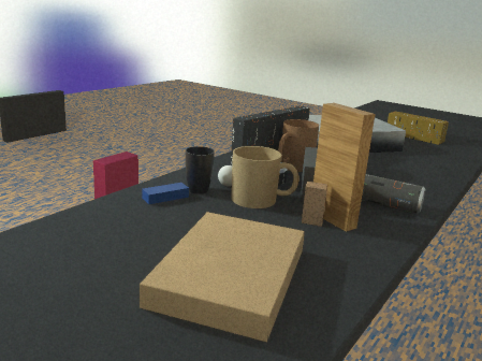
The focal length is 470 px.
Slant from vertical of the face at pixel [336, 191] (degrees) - 0 deg
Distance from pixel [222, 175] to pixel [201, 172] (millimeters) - 64 millimetres
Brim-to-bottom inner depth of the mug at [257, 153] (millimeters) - 90 millimetres
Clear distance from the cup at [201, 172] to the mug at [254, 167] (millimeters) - 39 millimetres
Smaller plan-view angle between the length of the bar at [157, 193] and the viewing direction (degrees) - 55 deg
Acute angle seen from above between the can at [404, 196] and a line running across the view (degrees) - 28 deg
